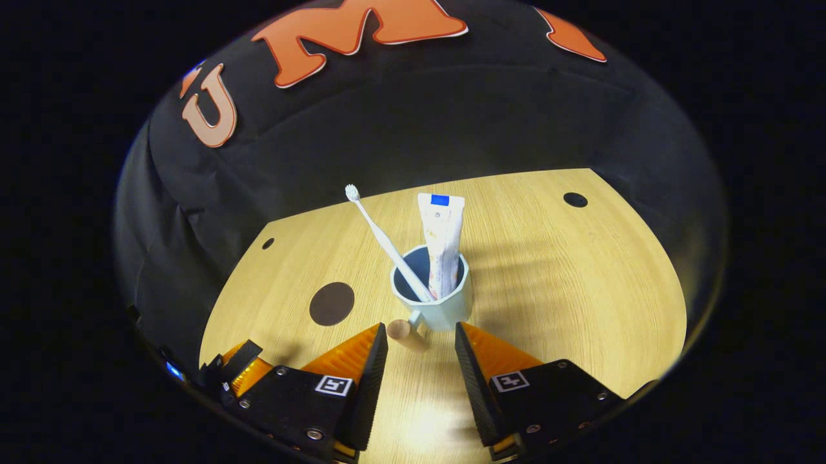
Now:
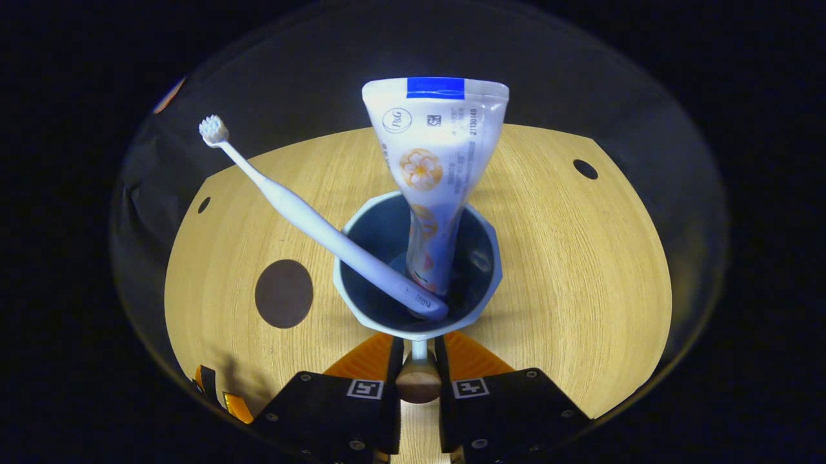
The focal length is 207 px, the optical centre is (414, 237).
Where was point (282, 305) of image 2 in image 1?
[328, 311]
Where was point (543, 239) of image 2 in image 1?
[524, 262]
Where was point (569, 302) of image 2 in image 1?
[550, 309]
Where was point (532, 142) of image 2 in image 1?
[525, 188]
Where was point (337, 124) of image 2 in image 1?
[376, 189]
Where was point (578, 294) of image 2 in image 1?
[559, 302]
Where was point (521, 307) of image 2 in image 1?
[502, 312]
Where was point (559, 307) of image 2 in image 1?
[539, 313]
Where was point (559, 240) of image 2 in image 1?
[540, 261]
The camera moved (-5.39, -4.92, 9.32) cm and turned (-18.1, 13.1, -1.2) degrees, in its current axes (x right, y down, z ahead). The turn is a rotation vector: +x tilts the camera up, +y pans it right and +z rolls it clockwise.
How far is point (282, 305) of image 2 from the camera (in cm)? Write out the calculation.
Same point in image 1: (328, 311)
Lens distortion: too large to triangulate
Estimated depth ≈ 19.0 cm
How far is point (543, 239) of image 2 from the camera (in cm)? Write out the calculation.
Same point in image 1: (524, 262)
Lens distortion: too large to triangulate
Estimated depth ≈ 20.6 cm
